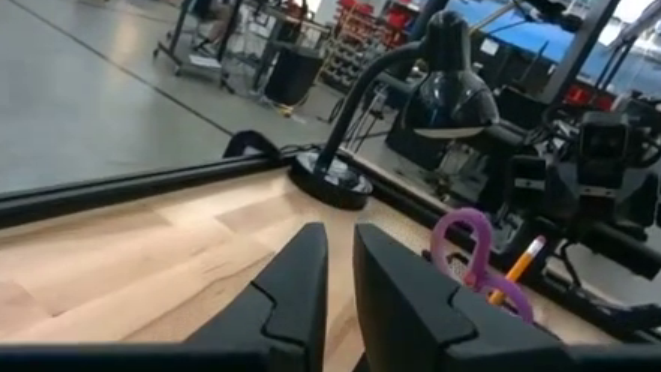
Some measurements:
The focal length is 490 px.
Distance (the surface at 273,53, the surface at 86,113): 5 feet
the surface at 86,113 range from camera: 7 feet
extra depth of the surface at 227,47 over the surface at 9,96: 5 feet
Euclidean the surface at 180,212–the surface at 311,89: 12 feet
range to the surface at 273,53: 11 feet
